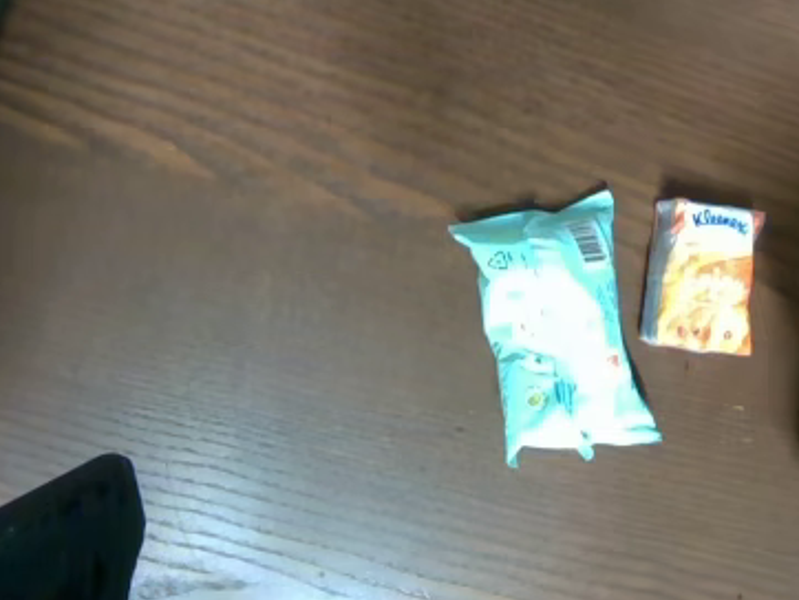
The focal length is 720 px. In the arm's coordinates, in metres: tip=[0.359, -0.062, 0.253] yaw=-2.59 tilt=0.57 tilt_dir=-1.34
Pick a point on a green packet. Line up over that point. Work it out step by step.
Green packet: at (544, 252)
Spot straight below the gripper: (368, 356)
Offset right in the image ≈ 0.078 m
Offset up in the image ≈ 0.051 m
Image right, in the arm's axes = (cos(yaw), sin(yaw)) = (cos(-2.59), sin(-2.59)) = (-0.852, -0.524)
Image up, in the arm's axes = (-sin(yaw), cos(yaw)) = (0.524, -0.852)
Move = offset right · image right + offset up · image up = 0.078 · (-0.852, -0.524) + 0.051 · (0.524, -0.852) = (-0.040, -0.084) m
Goal = tip + move = (0.359, -0.062) + (-0.040, -0.084) = (0.319, -0.146) m
Distance to move = √((-0.040)² + (-0.084)²) = 0.093 m
Already lined up (within 0.02 m)? 0.093 ≥ 0.02, so no
